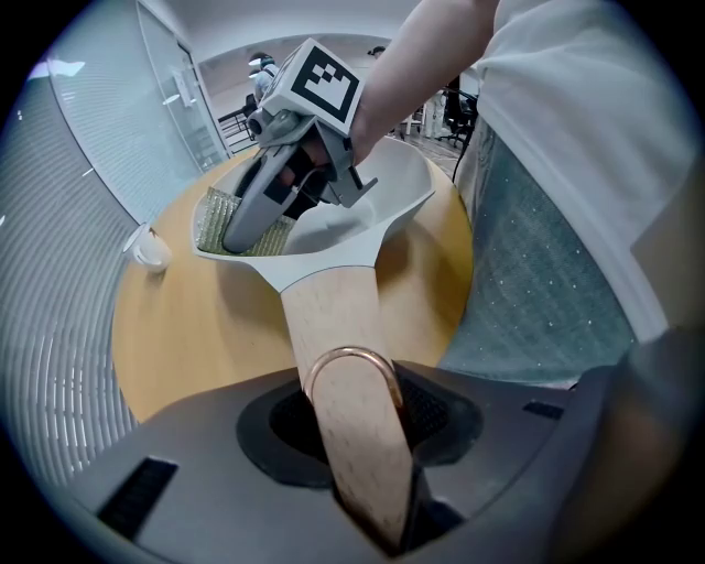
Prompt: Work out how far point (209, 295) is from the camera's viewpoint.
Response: 197 millimetres

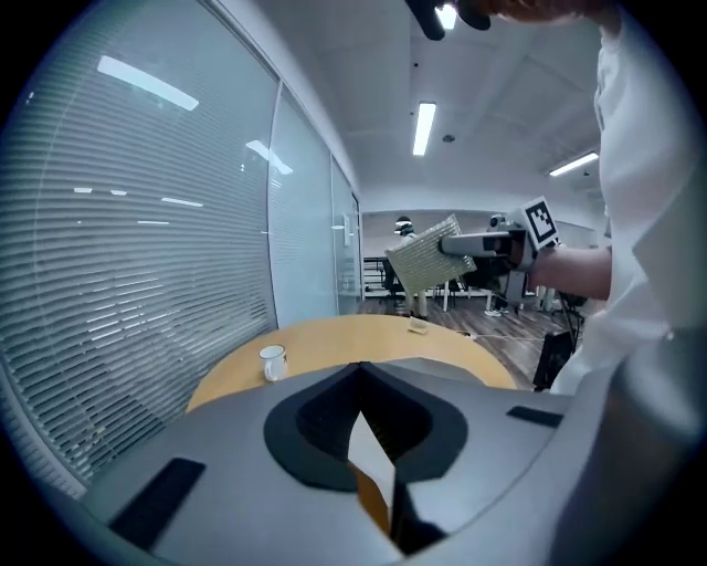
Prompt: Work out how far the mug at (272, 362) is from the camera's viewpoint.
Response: 406 millimetres

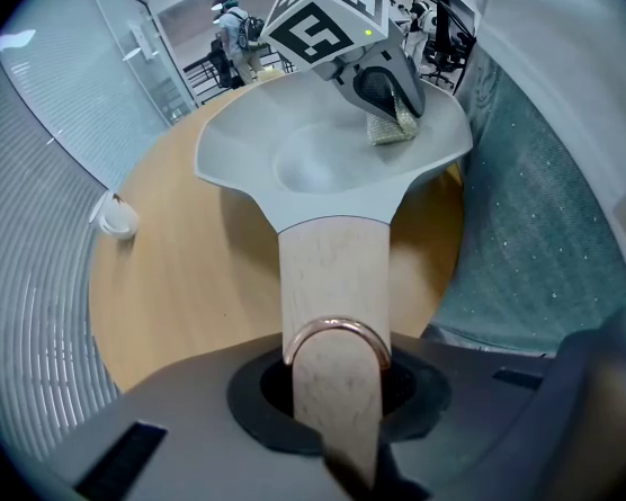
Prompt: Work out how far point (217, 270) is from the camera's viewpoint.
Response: 188 millimetres

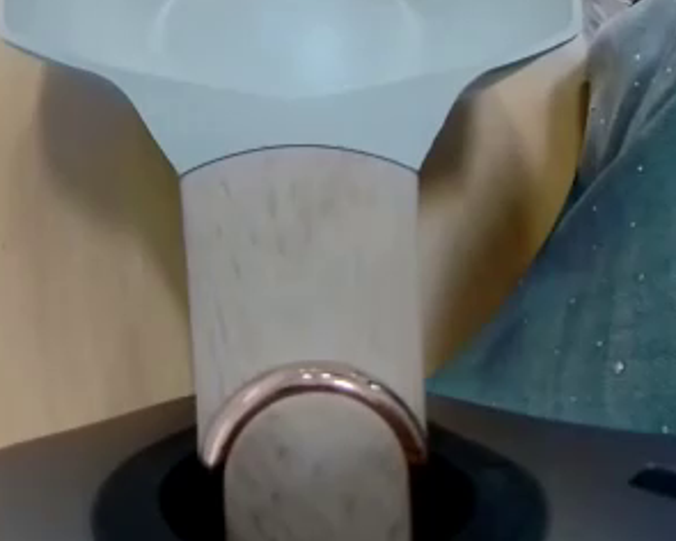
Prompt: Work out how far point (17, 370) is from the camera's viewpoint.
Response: 133 millimetres

